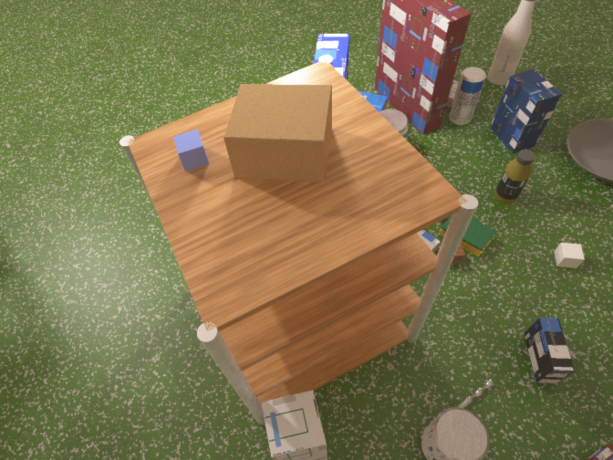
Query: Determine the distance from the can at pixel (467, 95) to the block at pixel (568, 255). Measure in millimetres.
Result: Around 416 mm.
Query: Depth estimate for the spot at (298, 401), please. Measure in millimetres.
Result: Around 585 mm.
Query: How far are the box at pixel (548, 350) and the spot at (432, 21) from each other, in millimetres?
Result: Around 647 mm.
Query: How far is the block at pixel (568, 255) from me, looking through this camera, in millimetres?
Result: Around 865 mm.
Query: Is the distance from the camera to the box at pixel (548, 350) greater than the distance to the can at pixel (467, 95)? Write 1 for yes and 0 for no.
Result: 0
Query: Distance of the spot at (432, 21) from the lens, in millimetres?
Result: Around 901 mm.
